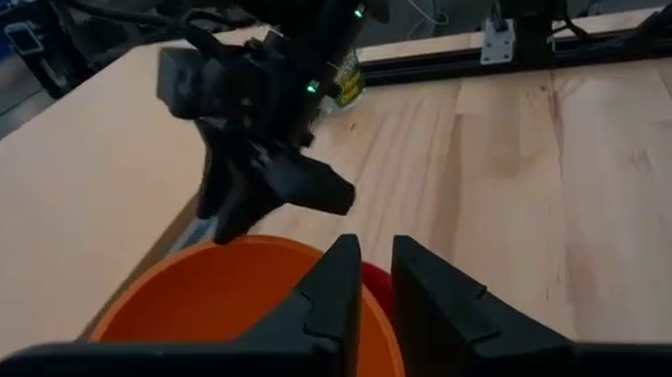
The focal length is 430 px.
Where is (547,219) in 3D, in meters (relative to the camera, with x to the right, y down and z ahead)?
(0.232, 0.034, 0.467)

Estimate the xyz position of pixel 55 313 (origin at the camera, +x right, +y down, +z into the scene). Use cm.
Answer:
(-34.8, 15.5, 54.1)

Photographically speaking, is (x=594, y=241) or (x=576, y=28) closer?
(x=594, y=241)

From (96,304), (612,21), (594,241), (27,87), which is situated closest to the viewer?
(594,241)

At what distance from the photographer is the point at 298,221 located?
58.6 cm

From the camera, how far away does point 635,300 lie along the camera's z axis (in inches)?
14.63

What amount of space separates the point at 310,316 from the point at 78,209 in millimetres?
790

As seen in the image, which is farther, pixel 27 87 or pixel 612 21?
pixel 27 87

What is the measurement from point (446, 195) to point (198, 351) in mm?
528

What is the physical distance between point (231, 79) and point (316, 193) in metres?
0.085

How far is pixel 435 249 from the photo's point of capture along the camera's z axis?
0.481 m

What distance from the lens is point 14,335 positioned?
1.751 feet

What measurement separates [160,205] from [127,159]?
22.3cm

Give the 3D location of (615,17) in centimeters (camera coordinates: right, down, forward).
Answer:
(48.6, -29.7, 72.9)

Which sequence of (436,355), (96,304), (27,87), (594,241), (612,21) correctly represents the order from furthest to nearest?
(27,87) > (612,21) > (96,304) > (594,241) > (436,355)

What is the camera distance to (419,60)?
2.667ft

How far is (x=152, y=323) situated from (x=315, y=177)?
18.1 cm

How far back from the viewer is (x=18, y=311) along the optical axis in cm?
56.9

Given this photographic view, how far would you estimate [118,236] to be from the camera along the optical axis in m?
0.633

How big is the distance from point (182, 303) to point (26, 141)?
99.2 cm

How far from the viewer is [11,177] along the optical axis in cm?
92.3

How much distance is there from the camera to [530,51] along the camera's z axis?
27.22 inches
